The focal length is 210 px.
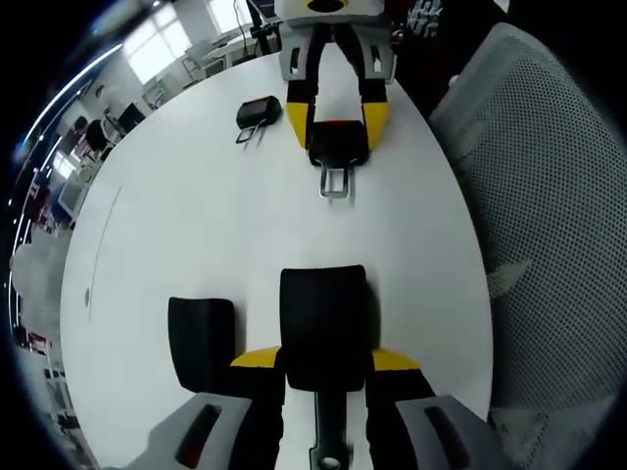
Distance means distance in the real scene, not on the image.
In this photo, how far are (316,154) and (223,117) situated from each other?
0.207 meters

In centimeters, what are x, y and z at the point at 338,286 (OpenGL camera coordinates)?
(0.8, -2.0, -11.1)

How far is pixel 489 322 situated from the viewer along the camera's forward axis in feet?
0.375

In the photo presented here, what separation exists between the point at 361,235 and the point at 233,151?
178 mm

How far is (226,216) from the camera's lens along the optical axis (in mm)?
175

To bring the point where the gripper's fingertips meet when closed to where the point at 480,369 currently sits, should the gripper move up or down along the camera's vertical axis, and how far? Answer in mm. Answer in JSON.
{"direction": "down", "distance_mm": 32}

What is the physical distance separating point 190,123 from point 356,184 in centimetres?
33.2

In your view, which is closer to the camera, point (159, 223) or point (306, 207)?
point (306, 207)

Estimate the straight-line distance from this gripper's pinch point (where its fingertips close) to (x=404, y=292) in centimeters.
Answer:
6.2

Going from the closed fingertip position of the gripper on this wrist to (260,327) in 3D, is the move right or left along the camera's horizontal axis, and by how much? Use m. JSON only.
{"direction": "left", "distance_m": 0.050}

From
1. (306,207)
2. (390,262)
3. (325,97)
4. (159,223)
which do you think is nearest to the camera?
(390,262)

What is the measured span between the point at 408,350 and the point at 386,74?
0.701ft

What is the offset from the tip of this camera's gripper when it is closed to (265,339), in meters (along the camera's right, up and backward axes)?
(-0.045, -0.006, -0.019)

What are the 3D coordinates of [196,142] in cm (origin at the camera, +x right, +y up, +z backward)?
(-18.7, 15.6, -23.4)

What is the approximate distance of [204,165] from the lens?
208 mm

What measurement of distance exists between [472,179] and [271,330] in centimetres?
23.3

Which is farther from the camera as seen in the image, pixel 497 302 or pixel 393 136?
pixel 393 136

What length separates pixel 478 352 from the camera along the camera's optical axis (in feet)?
0.357

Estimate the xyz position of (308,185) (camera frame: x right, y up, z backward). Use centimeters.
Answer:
(-1.4, 5.5, -17.3)

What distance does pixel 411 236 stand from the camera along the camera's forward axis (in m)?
0.146

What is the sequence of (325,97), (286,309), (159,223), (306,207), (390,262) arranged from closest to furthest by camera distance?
(286,309) → (390,262) → (306,207) → (159,223) → (325,97)

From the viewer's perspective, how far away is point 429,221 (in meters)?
0.148

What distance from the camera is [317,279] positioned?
4.48 inches

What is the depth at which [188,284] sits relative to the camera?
158 mm

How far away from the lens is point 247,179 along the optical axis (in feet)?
0.612

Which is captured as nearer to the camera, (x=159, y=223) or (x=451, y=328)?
(x=451, y=328)
